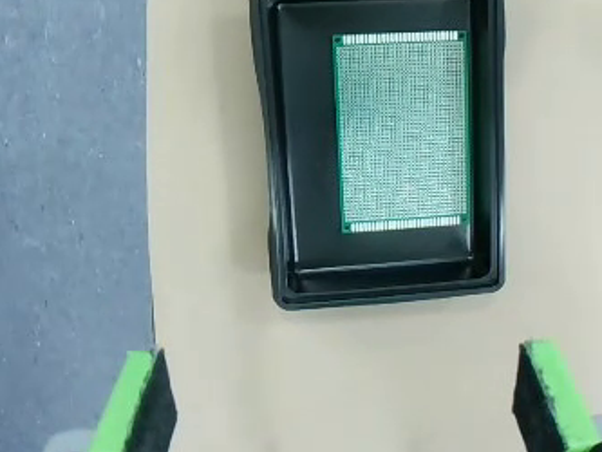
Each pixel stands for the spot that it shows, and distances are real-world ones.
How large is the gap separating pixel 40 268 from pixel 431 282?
1.160 meters

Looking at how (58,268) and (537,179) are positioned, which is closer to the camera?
(537,179)

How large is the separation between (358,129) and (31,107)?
1.057 metres

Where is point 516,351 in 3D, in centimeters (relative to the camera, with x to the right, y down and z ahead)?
(14.7, 8.9, 42.9)

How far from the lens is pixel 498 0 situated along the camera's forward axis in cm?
32.8

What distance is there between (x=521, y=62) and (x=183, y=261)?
0.243m

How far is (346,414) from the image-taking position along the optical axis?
0.441 m

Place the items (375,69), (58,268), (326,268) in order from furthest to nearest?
(58,268)
(326,268)
(375,69)

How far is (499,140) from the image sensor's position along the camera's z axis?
1.154 feet

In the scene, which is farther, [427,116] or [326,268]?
[326,268]

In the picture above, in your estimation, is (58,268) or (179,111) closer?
(179,111)

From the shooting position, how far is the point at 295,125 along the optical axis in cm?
37.8

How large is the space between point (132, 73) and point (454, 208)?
0.974 meters

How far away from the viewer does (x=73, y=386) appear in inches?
56.54

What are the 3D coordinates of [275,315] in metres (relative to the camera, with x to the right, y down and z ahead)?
(-0.017, 0.058, 0.417)

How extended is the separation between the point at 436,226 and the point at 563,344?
133mm

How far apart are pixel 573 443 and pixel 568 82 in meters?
0.325

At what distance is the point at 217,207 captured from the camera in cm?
39.6

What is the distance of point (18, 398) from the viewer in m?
1.449

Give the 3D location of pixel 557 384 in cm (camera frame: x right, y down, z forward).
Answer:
(4.9, 3.2, 11.8)

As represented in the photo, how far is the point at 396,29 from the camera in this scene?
36.1 centimetres

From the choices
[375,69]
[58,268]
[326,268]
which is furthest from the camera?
[58,268]

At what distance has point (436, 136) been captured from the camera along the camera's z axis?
382 millimetres
